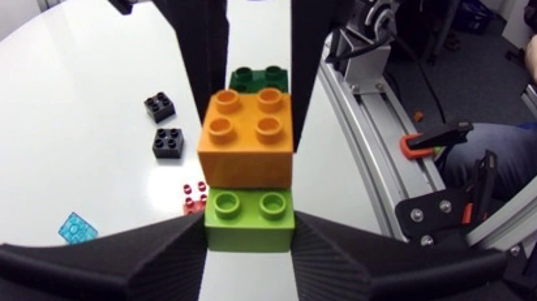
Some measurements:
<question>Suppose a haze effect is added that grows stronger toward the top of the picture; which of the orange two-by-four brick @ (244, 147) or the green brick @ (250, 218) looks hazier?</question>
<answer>the orange two-by-four brick</answer>
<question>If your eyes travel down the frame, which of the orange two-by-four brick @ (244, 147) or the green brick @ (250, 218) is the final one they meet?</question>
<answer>the green brick</answer>
